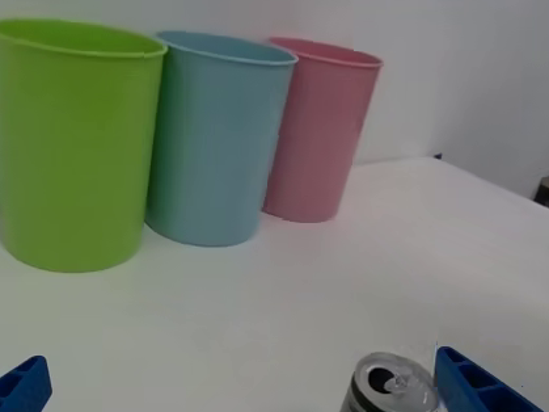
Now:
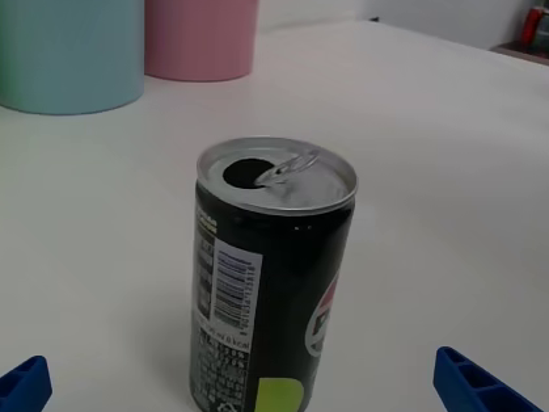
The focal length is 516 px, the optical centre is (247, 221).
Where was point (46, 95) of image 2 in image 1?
[195, 232]
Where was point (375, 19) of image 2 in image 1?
[439, 155]
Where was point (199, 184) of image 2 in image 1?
[357, 387]
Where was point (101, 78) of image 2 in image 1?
[235, 223]
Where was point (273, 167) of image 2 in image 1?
[393, 377]
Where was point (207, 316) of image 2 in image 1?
out of view
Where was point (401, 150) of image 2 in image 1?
[458, 308]
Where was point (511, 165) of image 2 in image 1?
[544, 334]
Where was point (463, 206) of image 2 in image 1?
[502, 369]
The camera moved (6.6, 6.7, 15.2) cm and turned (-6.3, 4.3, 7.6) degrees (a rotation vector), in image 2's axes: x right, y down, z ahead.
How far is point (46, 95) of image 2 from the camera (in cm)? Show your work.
Match in image 1: (195, 232)
Lens distortion: small
With the camera's turn undone = (195, 232) rotated by (6.3, -4.3, -7.6) degrees = (154, 185)
Shift in x = 154 - 46 = 108 px
Pixels from centre = 154 - 247 = -93 px
Depth = (focal length · move right - pixels from centre · move ahead) / shift = (516 · 6.6 - (-93) · 15.2) / 108 = (3405.6 - (-1413.6)) / 108 = 4819.2 / 108 = 44.6 cm
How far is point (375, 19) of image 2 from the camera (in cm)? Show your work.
Match in image 1: (439, 155)
Lens distortion: small
With the camera's turn undone = (439, 155) rotated by (6.3, -4.3, -7.6) degrees = (386, 76)
Shift in y = 76 - 19 = 57 px
Pixels from centre = 76 - 221 = -145 px
Depth = (focal length · move down - pixels from centre · move ahead) / shift = (516 · 6.7 - (-145) · 15.2) / 57 = (3457.2 - (-2204)) / 57 = 5661.2 / 57 = 99.3 cm
